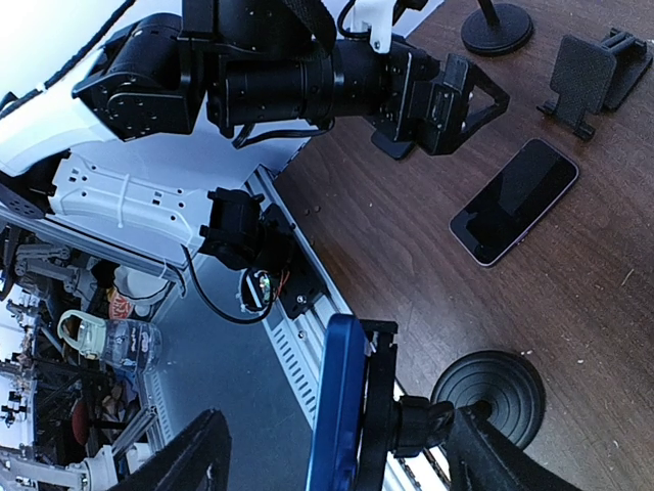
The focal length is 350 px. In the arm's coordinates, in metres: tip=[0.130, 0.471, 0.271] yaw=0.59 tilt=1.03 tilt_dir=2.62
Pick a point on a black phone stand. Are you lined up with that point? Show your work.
Black phone stand: at (596, 76)
Where the gripper would land, going straight down: (337, 428)
Error right in the image ≈ 0.185 m
Error up in the image ≈ 0.265 m
Image right, in the arm's axes = (cos(yaw), sin(yaw)) = (cos(0.59), sin(0.59)) = (0.831, 0.556)
Image up, in the arm's axes = (-sin(yaw), cos(yaw)) = (-0.556, 0.831)
Move = error right × image right + error up × image up = 0.185 × (0.831, 0.556) + 0.265 × (-0.556, 0.831) = (0.006, 0.323) m
Target = tip + move = (0.130, 0.471) + (0.006, 0.323) = (0.136, 0.794) m
Distance to move = √(0.006² + 0.323²) = 0.323 m
Lined up (within 0.02 m)? 0.323 ≥ 0.02, so no
